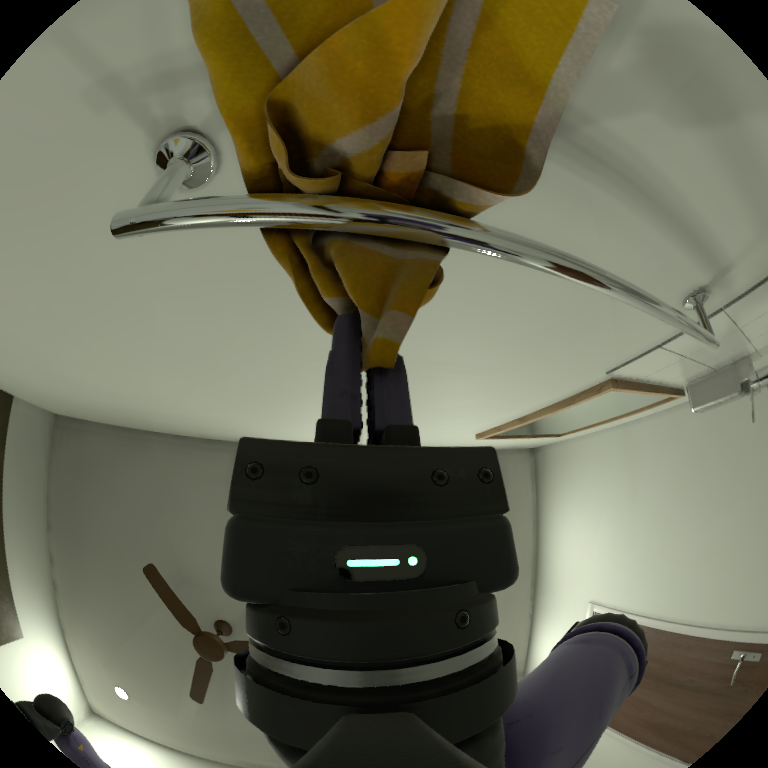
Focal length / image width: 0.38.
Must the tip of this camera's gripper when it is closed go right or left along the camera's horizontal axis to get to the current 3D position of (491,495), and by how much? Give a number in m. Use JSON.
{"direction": "right", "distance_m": 0.036}

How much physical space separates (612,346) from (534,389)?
23.7 centimetres

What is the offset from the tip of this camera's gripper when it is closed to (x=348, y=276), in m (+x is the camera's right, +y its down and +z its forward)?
(-0.005, -0.019, -0.015)

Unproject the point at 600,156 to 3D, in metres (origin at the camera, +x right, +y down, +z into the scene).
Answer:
(0.149, -0.157, 0.120)

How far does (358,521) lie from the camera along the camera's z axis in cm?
5.9

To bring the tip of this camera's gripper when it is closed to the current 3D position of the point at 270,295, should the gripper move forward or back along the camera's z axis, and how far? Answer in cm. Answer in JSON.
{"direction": "forward", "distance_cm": 16.8}

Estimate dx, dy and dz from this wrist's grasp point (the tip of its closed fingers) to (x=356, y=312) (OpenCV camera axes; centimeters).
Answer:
(-0.3, -0.7, -0.2)

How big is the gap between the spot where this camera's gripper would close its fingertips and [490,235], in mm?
83

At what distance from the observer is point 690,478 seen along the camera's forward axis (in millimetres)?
715

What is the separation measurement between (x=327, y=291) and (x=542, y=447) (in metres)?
2.081

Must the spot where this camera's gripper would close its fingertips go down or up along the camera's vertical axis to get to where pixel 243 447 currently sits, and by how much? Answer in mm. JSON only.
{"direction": "down", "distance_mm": 39}

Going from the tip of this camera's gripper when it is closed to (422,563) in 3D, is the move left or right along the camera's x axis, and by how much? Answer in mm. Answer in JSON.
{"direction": "right", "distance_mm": 17}

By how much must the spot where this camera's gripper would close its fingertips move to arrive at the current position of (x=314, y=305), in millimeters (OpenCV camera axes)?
(-23, -13, 4)

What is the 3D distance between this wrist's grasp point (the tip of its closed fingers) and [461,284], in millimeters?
193

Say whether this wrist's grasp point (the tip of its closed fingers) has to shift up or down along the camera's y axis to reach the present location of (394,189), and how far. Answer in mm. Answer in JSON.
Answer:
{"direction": "up", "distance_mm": 72}

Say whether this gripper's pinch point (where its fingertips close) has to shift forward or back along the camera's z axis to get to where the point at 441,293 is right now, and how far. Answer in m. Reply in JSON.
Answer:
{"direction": "forward", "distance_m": 0.170}

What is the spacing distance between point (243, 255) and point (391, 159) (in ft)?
0.600

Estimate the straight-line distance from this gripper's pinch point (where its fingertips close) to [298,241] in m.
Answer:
0.057

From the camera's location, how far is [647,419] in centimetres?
100.8

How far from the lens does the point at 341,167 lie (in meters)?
0.113
